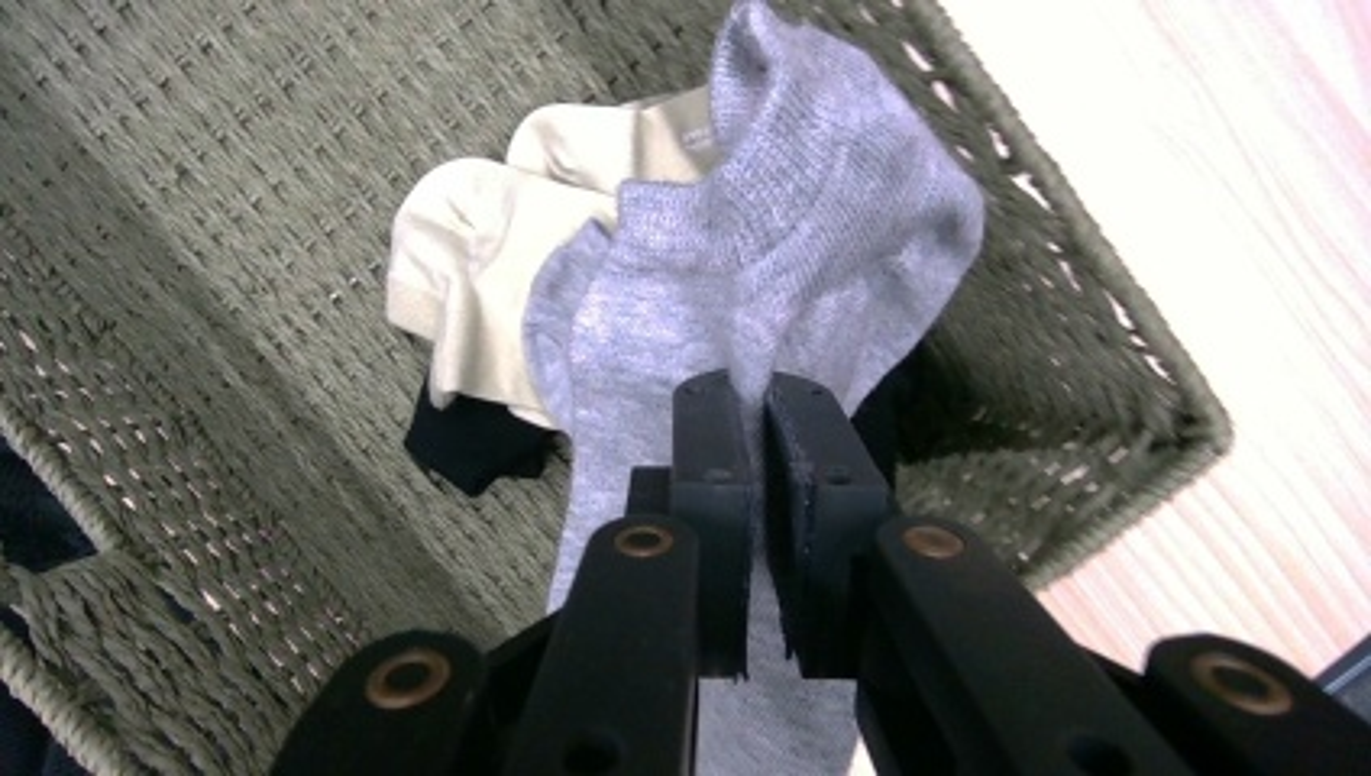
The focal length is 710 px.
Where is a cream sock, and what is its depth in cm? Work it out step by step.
Position in the image: (486, 218)
Endpoints: (452, 399), (517, 172)
Apparent size = sqrt((517 - 452)^2 + (399 - 172)^2) = 236 px
Real size ≈ 8.3 cm
Depth = focal length * real size / apparent size = 710 * 8.3 / 236 = 25.0 cm
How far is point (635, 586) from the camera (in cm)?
6.4
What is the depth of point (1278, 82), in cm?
27.9
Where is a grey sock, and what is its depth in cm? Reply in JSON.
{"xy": [784, 266], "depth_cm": 11.4}
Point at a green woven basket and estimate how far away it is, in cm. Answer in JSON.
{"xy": [224, 130], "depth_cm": 26.2}
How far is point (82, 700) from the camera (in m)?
0.17
